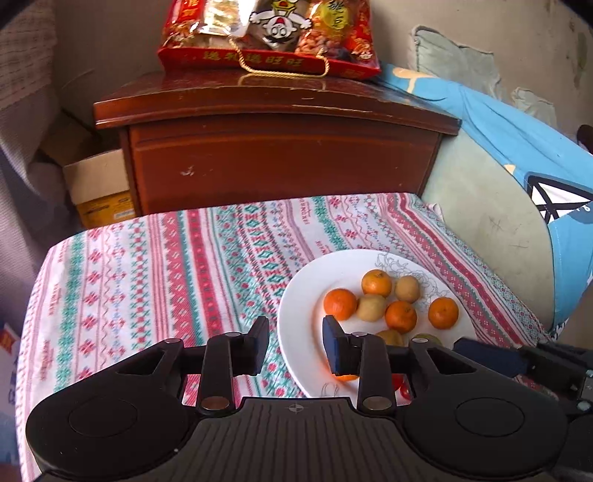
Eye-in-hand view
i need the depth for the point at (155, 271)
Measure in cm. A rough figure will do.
The point at (155, 271) lies at roughly 26 cm from the camera.
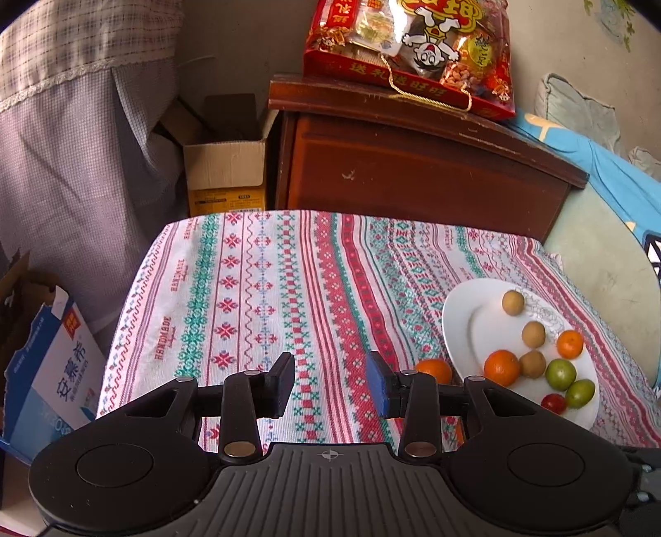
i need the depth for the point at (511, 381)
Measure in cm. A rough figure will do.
The point at (511, 381) lies at roughly 21 cm from the camera.
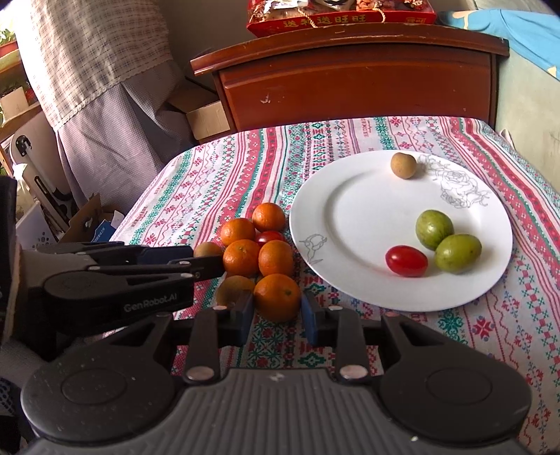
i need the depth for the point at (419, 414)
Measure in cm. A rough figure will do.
The point at (419, 414) lies at roughly 4 cm from the camera.
